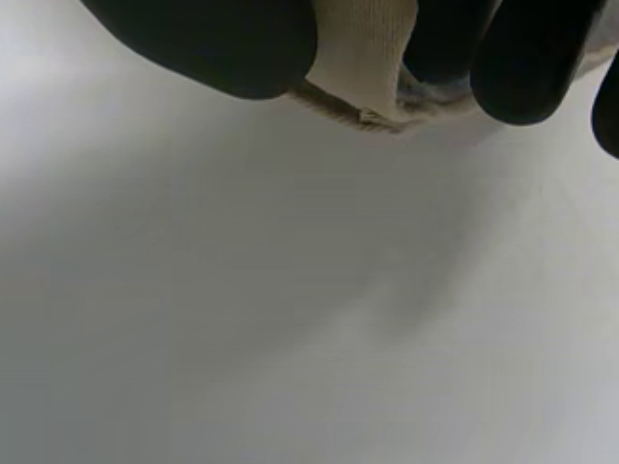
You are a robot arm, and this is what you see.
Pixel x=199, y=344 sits 7 inches from the camera.
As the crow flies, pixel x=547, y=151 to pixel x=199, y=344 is 5 inches.
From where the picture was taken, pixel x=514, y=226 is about 9 inches away.
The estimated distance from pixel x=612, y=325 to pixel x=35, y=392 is 6 inches.
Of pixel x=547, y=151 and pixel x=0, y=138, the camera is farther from pixel x=547, y=151.
